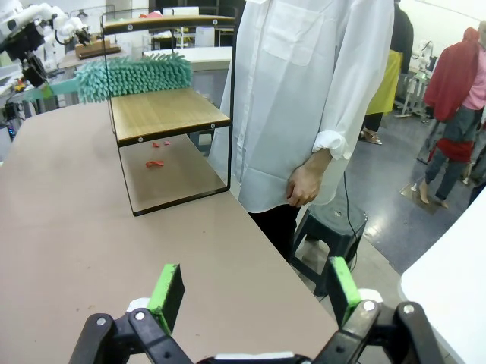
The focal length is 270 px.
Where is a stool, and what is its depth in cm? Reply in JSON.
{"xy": [324, 223], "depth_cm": 122.3}
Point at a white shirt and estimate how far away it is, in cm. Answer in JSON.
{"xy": [313, 56], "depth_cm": 54.3}
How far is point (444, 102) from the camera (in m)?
1.58
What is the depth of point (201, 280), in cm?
40.2
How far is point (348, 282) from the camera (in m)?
0.11
